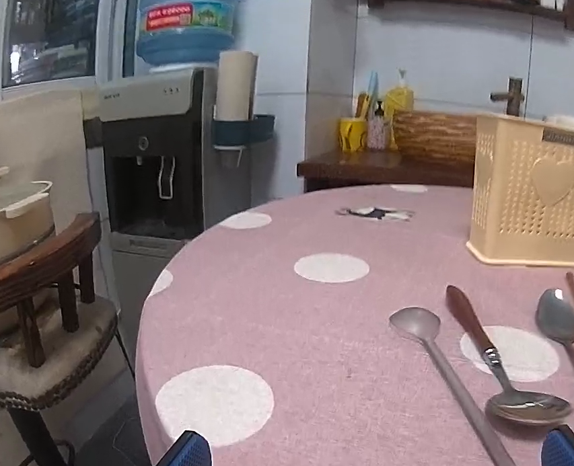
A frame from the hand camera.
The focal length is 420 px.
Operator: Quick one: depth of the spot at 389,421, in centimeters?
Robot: About 18.6 cm
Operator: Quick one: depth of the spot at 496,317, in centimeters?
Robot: About 27.8 cm
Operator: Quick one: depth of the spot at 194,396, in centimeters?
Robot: About 21.5 cm
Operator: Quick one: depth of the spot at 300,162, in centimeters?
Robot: About 106.0 cm
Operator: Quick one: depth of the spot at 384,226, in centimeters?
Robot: About 50.4 cm
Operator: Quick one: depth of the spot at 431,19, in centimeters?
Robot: About 119.6 cm
